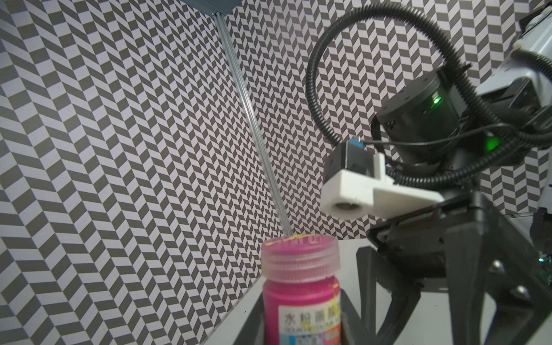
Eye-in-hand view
Quick check: how far is the spot at pixel (177, 18) from the spot at pixel (158, 231)?
[A] 1109 mm
[B] 605 mm
[C] 330 mm
[D] 2033 mm
Answer: B
Relative to the camera, is the spot at pixel (122, 26) nearer than the spot at pixel (407, 118)?
[A] Yes
[B] No
Answer: B
depth of the spot at pixel (125, 120)
[A] 445 mm
[B] 967 mm
Answer: A
camera to the spot at pixel (103, 27) distance pls
[A] 276 mm
[B] 438 mm
Answer: B
Is the spot at pixel (94, 201) more remote from the camera than the spot at pixel (158, 231)?
[A] No
[B] Yes
Answer: A
I'd like the distance from the camera to the spot at pixel (177, 18).
[A] 294 mm
[B] 1206 mm
[C] 596 mm
Answer: C
Give an estimate of the distance between the spot at pixel (94, 201) and the spot at pixel (122, 26).
[A] 402 mm
[B] 225 mm
[C] 1282 mm
[D] 718 mm
Answer: A
